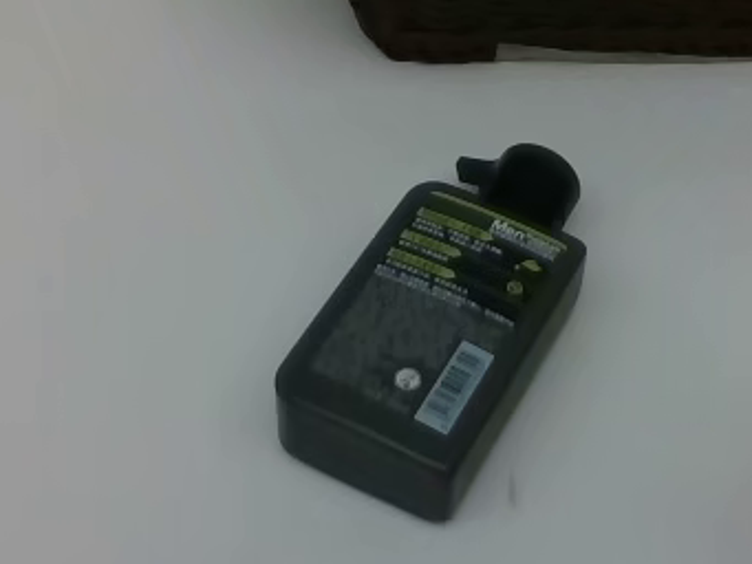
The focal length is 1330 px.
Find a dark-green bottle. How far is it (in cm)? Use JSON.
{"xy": [437, 331], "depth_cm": 40.9}
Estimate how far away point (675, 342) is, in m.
0.46
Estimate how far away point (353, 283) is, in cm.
42.0
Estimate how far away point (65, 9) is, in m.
0.54
